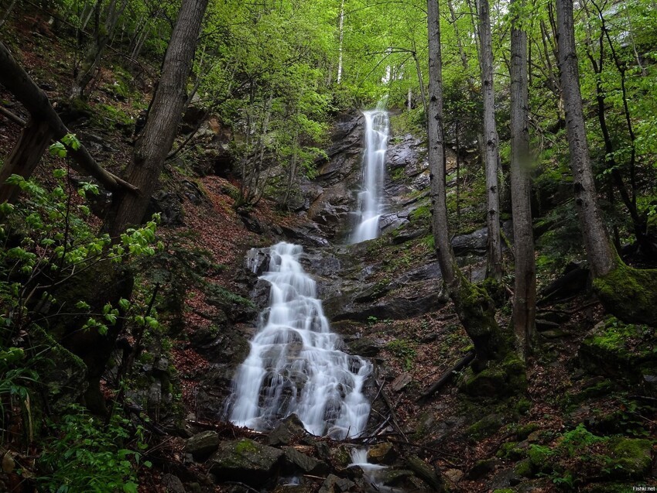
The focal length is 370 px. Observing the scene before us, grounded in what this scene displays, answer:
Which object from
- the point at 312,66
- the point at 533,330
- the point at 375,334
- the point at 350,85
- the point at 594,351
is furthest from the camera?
the point at 350,85

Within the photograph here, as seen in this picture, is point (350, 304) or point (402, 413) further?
point (350, 304)

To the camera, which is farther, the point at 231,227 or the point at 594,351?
the point at 231,227

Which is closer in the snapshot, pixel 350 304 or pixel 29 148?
pixel 29 148

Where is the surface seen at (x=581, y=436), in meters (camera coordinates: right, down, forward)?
(2.91, 2.18, 4.30)

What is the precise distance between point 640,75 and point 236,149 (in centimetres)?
1710

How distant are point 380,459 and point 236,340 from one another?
4.87m

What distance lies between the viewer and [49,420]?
2.62 metres

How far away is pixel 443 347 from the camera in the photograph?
28.5 feet

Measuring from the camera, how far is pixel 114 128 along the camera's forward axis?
12.7 meters

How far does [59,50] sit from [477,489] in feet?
60.9

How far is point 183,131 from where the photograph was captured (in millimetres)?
17618

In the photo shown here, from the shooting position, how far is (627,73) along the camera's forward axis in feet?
26.2

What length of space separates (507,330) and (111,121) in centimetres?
1361

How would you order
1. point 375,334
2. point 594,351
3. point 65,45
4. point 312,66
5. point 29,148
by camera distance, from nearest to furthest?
point 29,148
point 594,351
point 375,334
point 65,45
point 312,66

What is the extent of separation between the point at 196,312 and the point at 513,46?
919 cm

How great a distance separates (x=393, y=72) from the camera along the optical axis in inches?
970

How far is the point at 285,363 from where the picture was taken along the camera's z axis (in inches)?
366

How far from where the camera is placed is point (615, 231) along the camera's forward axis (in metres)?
6.52

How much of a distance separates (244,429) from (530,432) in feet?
14.6

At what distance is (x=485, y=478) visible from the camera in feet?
15.7

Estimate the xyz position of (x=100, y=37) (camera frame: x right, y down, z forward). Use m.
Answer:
(-6.05, -5.55, 9.92)

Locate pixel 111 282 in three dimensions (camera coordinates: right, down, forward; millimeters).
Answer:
(-2120, 348, 3654)
